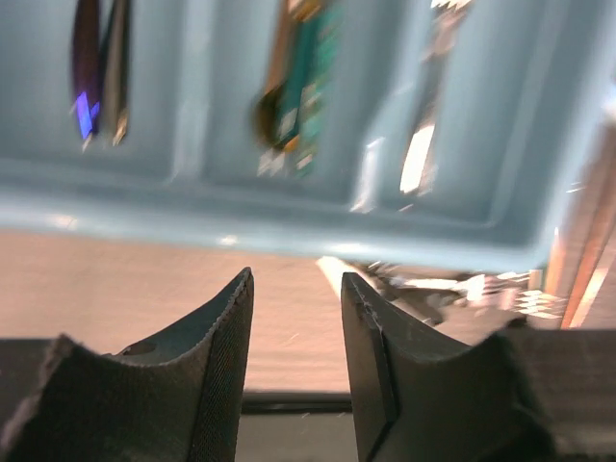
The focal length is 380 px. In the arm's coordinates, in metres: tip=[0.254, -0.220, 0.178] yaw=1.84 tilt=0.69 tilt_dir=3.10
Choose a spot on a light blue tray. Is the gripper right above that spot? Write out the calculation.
Light blue tray: at (533, 62)
Where the gripper would land: (271, 238)
Offset right in the picture ≈ 0.205 m
Offset up in the picture ≈ 0.112 m
Picture right, in the arm's axes = (cos(yaw), sin(yaw)) = (cos(1.84), sin(1.84)) = (-0.266, 0.964)
Picture up, in the arm's axes = (-sin(yaw), cos(yaw)) = (-0.964, -0.266)
Move = offset right · picture right + offset up · picture up = 0.205 · (-0.266, 0.964) + 0.112 · (-0.964, -0.266) = (-0.162, 0.168) m
Target = tip + move = (0.254, -0.220) + (-0.162, 0.168) = (0.092, -0.052) m
Length of the move = √((-0.162)² + 0.168²) = 0.233 m
Lined up (within 0.02 m)? 0.233 ≥ 0.02, so no
